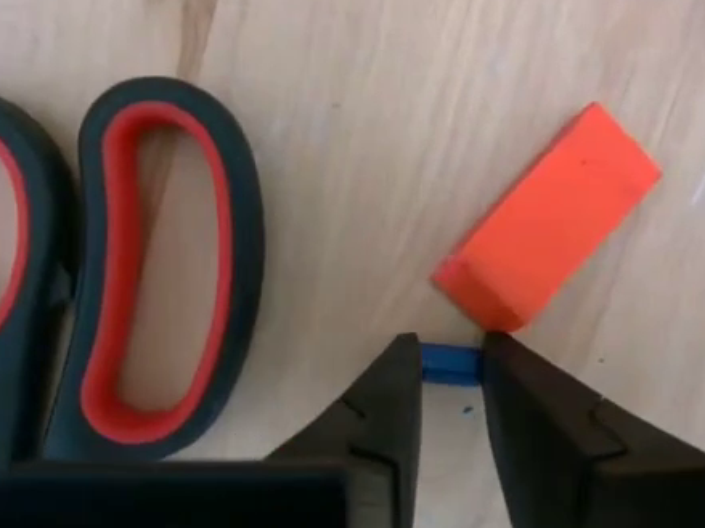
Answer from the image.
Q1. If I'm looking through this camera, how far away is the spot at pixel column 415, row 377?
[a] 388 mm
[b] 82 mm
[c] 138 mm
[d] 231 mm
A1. [b]

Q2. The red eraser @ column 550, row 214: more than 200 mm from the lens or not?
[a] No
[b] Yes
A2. [a]

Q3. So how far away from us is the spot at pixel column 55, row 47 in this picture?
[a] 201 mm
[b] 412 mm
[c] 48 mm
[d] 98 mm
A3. [d]

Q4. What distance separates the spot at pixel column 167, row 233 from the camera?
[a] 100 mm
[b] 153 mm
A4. [a]

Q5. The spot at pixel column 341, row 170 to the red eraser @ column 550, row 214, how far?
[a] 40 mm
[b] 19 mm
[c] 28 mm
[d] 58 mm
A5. [a]

